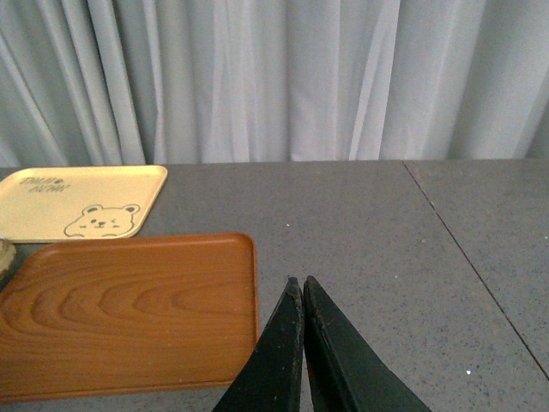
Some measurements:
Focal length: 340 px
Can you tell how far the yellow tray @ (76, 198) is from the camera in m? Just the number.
0.602
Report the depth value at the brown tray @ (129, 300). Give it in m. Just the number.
0.404
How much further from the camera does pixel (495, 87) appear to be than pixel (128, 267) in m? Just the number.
0.172
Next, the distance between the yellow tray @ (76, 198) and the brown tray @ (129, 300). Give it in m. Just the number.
0.296
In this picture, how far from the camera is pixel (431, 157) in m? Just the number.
0.719
